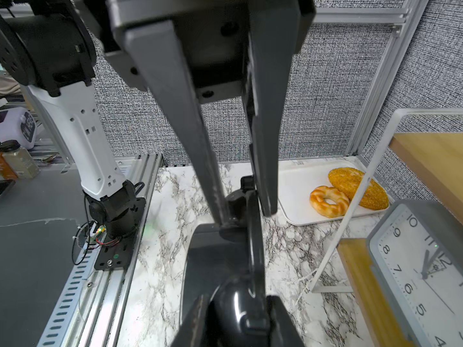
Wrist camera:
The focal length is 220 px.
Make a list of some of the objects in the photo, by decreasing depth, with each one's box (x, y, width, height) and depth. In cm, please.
1. white tray: [278, 160, 107, 66], 69.2 cm
2. round bread: [328, 167, 61, 43], 62.2 cm
3. round bread: [310, 186, 39, 32], 60.7 cm

